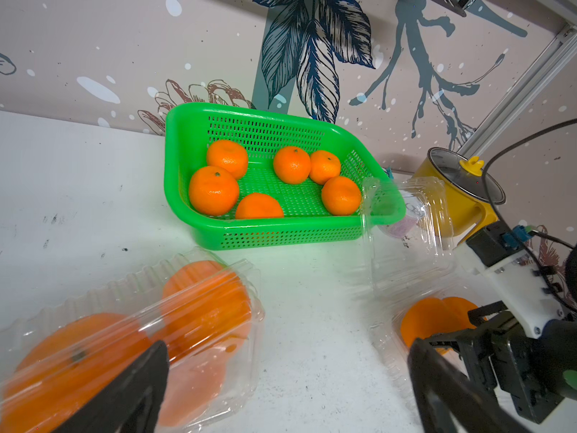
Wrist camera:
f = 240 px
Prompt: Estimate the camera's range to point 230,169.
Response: ~41.9 centimeters

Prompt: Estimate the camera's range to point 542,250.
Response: ~57.5 centimeters

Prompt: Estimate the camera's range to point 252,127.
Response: ~46.9 centimeters

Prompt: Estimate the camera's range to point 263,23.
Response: ~43.1 centimeters

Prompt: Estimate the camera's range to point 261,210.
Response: ~35.2 centimeters

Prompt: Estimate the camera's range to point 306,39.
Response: ~46.4 centimeters

